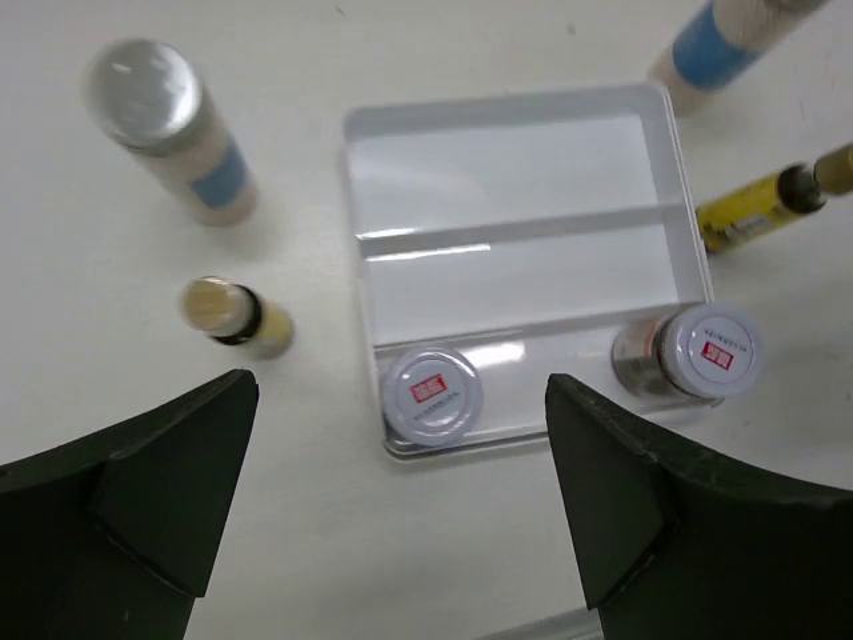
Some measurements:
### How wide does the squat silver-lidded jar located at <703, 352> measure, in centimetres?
about 5.5 centimetres

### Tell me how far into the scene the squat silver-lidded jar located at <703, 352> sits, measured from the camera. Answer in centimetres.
about 33.3 centimetres

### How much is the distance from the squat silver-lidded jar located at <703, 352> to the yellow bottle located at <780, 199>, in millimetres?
about 125 millimetres

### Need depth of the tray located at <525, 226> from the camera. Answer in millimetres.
about 434 millimetres

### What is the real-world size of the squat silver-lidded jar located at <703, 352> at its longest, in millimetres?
about 104 millimetres

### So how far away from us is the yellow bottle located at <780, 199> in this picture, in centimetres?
about 35.6 centimetres

